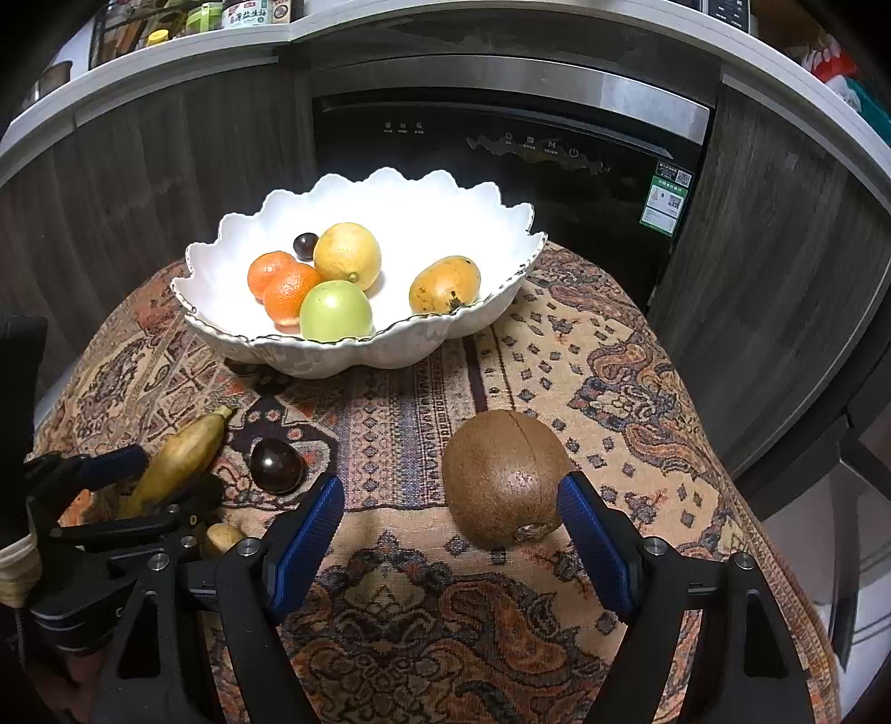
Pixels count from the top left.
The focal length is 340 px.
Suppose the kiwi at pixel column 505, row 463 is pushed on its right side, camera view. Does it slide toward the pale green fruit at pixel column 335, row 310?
yes
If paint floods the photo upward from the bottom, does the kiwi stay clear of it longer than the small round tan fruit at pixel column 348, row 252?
no
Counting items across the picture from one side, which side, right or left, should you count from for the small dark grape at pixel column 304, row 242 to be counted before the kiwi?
left
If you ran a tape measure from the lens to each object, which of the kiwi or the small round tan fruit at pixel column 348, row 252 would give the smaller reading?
the kiwi
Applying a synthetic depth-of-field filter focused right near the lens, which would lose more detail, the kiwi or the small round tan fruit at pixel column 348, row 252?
the small round tan fruit
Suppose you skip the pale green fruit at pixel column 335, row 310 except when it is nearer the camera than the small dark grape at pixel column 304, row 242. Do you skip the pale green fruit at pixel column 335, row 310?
no
